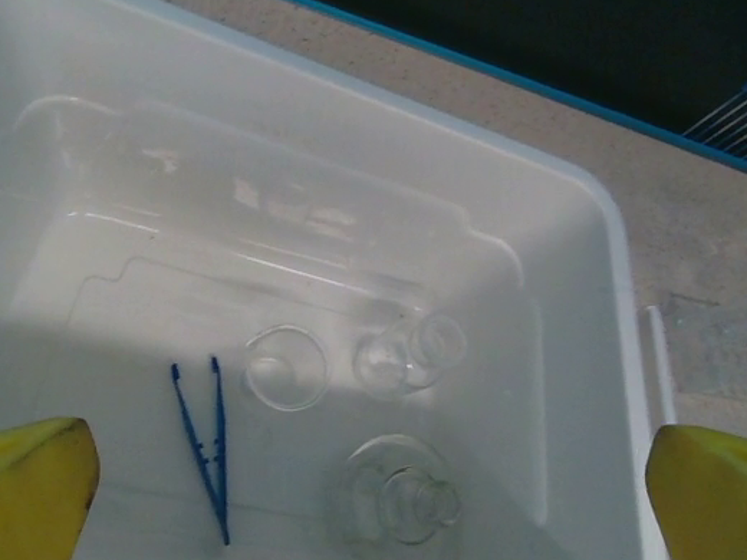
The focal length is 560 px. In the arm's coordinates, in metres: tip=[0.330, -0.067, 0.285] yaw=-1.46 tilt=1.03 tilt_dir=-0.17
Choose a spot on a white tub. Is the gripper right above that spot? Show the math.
White tub: at (140, 187)
Where the gripper would land: (173, 517)
Error right in the picture: about -0.055 m
Error up in the picture: about 0.183 m
Picture right, in the arm's axes = (cos(yaw), sin(yaw)) = (cos(-1.46), sin(-1.46)) = (0.111, -0.994)
Picture up, in the arm's axes = (-sin(yaw), cos(yaw)) = (0.994, 0.111)
Move = error right * picture right + error up * picture up = -0.055 * (0.111, -0.994) + 0.183 * (0.994, 0.111) = (0.176, 0.075) m
Goal = tip + move = (0.330, -0.067) + (0.176, 0.075) = (0.506, 0.008) m
Length of the move = sqrt(0.176^2 + 0.075^2) = 0.191 m
Lined up (within 0.02 m)? 0.191 >= 0.02, so no
